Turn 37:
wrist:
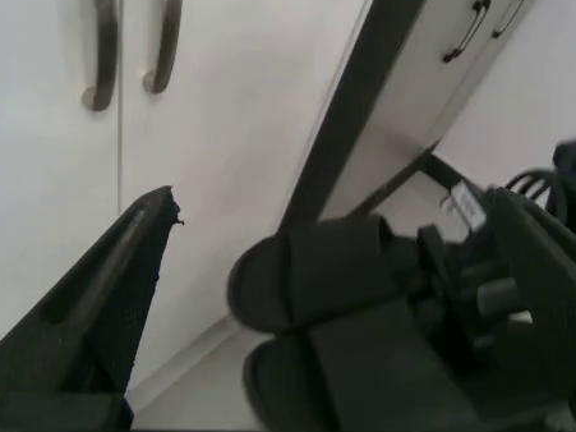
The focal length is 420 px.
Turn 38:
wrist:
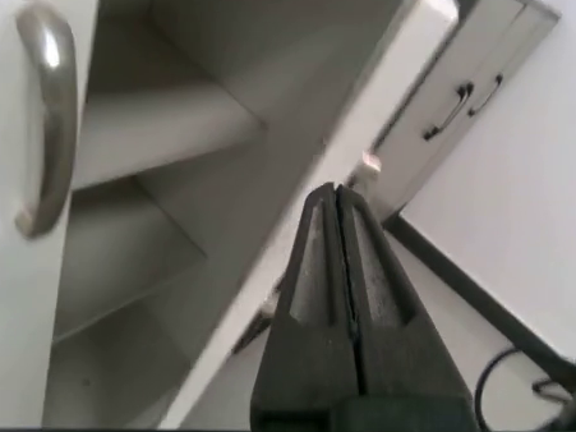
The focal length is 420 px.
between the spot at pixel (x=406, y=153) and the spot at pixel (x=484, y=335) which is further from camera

The spot at pixel (x=484, y=335)

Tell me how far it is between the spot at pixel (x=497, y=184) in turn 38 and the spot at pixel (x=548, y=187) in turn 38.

5.3 inches

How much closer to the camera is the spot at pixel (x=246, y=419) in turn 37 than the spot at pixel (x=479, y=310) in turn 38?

25.5 inches

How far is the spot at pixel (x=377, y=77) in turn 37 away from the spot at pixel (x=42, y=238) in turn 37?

18.9 inches

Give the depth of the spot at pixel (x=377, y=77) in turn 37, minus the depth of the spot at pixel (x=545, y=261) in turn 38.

-23.5 inches

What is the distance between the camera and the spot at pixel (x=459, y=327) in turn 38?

50.1 inches

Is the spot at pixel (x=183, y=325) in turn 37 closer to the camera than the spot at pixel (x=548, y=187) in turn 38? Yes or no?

Yes

